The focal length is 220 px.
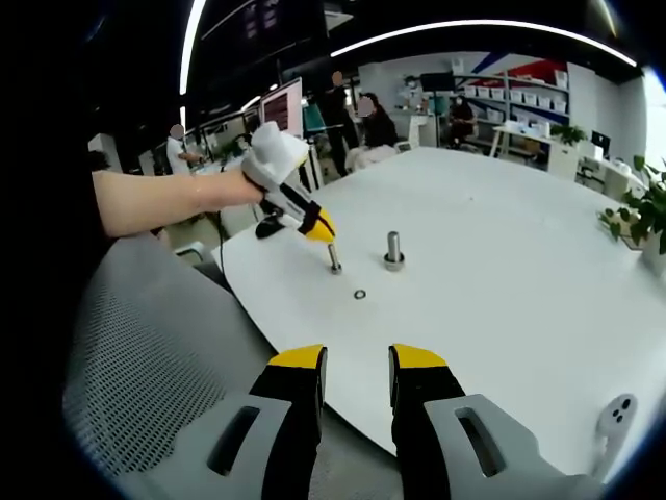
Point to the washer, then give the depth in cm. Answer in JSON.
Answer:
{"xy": [359, 295], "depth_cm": 35.4}

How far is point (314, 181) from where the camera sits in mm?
2356

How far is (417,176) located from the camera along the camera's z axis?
75.0 centimetres

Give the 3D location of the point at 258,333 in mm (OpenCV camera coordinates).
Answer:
(-154, 146, 341)

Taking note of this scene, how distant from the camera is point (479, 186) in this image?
618 mm

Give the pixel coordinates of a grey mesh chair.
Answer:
(146, 354)

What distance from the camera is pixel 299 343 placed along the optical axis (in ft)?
0.969

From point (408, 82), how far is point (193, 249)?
18.012 ft

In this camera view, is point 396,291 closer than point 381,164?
Yes

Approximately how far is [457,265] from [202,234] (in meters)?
3.057

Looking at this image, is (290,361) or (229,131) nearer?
(290,361)

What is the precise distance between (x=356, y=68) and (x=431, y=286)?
6.044 meters

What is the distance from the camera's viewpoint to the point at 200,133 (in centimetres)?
354.0

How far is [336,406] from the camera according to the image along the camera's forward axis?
212 mm

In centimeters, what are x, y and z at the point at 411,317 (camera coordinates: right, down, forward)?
(9.4, 9.8, 30.1)

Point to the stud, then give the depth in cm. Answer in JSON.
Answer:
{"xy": [393, 251], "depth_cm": 36.2}

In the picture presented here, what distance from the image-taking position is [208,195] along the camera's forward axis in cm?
25.8

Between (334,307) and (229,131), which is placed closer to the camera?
(334,307)

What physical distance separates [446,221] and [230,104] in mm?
5210

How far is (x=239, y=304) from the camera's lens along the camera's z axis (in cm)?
39.1
